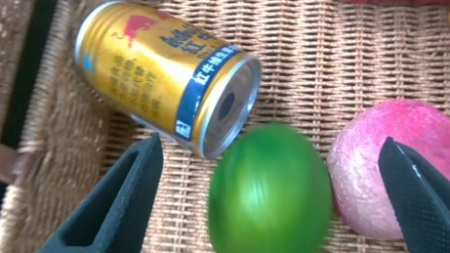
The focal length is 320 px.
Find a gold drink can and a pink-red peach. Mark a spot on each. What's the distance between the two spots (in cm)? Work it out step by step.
Gold drink can: at (169, 79), depth: about 16.1 cm
Pink-red peach: at (362, 178), depth: about 14.4 cm
Offset in the image plane: about 10.5 cm
Depth offset = 16.1 - 14.4 = 1.7 cm
Distance = sqrt(offset in the image plane^2 + depth offset^2) = sqrt(10.5^2 + 1.7^2) = 10.6 cm
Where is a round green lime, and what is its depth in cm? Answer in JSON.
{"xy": [269, 214], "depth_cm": 13.6}
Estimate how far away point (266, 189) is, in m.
0.139
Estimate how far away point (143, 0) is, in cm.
24.6
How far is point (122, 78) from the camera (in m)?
0.170
